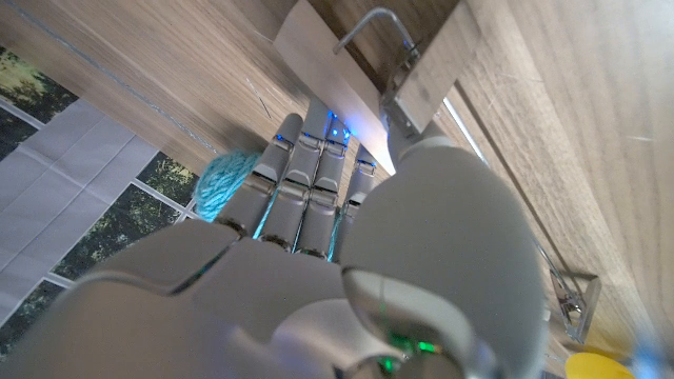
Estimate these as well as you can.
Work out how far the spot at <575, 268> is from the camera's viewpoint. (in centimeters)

Roughly 15.2 cm.

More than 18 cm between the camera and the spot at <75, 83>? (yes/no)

Yes

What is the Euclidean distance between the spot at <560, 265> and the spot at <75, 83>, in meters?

That's roughly 0.483 m.

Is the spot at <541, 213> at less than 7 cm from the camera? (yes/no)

No

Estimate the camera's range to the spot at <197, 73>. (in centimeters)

Maybe 15.6 cm.

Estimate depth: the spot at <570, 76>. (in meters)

Looks like 0.077 m.

